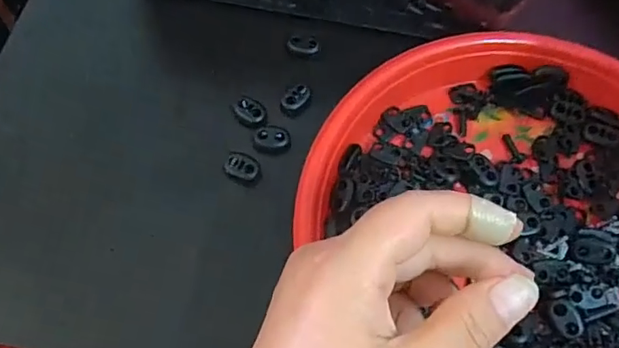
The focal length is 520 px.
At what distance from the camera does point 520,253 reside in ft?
0.94

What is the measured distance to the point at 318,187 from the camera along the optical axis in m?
0.28

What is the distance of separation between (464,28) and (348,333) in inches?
8.44

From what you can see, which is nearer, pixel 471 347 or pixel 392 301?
pixel 471 347

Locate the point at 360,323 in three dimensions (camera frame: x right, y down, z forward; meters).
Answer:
(0.017, 0.052, 0.179)

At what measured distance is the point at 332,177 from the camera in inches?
11.30

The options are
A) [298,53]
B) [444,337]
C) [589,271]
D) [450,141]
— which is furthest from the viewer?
[298,53]

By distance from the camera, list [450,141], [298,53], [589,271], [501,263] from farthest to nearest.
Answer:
[298,53] > [450,141] > [589,271] > [501,263]

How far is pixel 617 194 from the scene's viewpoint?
11.73 inches

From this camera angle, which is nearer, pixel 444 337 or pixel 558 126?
pixel 444 337

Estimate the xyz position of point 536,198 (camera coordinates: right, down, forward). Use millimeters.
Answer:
(129, 14, 295)

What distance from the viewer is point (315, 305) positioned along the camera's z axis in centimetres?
18.3

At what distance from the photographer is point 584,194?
293 mm

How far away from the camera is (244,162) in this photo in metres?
0.30

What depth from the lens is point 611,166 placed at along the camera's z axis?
301 mm

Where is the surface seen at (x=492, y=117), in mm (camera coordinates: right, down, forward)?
(111, -34, 317)

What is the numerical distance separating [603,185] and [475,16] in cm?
12.2

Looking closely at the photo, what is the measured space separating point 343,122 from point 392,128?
0.130 ft

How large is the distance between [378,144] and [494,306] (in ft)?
0.45

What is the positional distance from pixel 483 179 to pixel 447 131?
0.123 feet

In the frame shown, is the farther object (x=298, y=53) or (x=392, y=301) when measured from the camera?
(x=298, y=53)

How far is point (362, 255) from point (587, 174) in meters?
0.18

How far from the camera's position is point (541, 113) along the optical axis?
320mm
